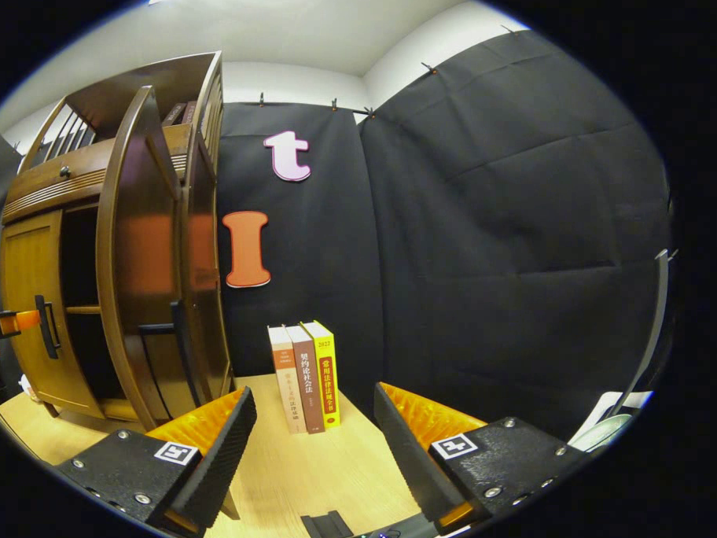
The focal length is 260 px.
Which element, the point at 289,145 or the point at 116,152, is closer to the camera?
the point at 116,152

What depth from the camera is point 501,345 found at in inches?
25.80

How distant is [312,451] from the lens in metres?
0.406

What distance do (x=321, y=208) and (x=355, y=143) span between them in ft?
1.578

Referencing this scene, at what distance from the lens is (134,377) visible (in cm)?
9.1

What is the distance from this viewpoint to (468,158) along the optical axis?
0.727m

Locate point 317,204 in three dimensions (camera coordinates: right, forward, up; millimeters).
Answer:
(-172, 1047, 316)

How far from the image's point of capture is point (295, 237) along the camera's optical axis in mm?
1001

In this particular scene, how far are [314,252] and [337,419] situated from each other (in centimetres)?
73.3

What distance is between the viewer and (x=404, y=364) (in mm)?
1047

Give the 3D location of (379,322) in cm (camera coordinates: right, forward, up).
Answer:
(10.2, 113.5, -27.5)

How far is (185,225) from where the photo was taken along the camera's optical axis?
1.126ft

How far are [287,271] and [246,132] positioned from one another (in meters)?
0.774

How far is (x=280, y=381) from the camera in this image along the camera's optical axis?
1.507 ft

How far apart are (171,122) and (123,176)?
70.7cm

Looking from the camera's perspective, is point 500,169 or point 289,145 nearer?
point 500,169

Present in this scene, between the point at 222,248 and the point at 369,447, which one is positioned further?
the point at 222,248

